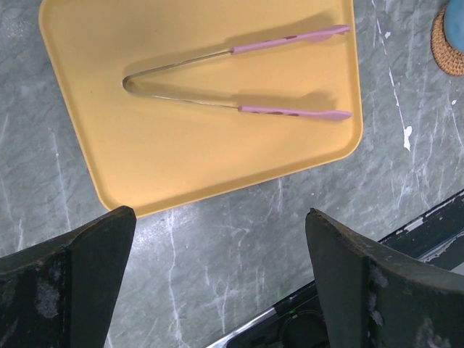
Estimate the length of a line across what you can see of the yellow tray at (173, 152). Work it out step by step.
Real size ≈ 31.7 cm
Edge pixels: (67, 107), (360, 107)
Size in pixels = 360 − 67 = 293 px
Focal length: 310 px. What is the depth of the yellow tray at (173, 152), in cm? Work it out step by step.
Depth = focal length × real size ÷ size in pixels = 310 × 31.7 ÷ 293 = 33.5 cm
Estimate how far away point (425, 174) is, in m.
0.435
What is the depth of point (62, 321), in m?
0.087
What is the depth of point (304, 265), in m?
0.417
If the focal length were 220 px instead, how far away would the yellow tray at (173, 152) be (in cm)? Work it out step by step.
Depth = focal length × real size ÷ size in pixels = 220 × 31.7 ÷ 293 = 23.8 cm
